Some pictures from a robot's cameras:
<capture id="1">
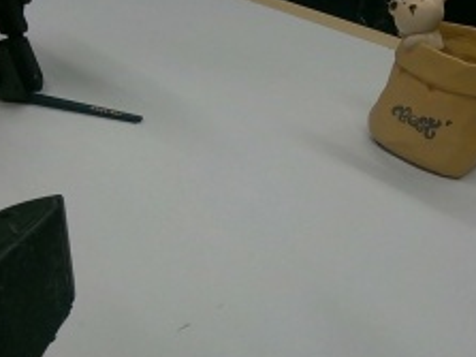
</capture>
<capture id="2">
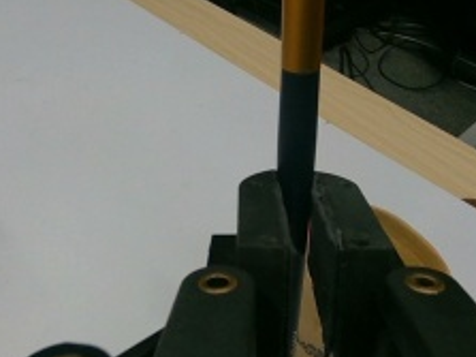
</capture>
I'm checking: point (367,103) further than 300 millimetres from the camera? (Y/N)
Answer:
Y
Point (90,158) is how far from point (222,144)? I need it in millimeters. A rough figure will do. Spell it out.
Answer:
one hundred four millimetres
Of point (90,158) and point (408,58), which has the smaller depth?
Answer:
point (90,158)
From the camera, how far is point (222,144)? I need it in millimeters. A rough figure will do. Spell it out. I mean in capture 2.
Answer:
three hundred eighty millimetres
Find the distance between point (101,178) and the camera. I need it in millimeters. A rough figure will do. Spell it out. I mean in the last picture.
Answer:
three hundred forty-six millimetres
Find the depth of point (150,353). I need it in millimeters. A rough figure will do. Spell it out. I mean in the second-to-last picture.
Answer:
one hundred eighty-seven millimetres
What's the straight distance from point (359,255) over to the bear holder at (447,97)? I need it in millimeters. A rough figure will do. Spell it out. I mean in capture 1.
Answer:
one hundred ten millimetres
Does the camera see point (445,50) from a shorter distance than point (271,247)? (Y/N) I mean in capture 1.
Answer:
N
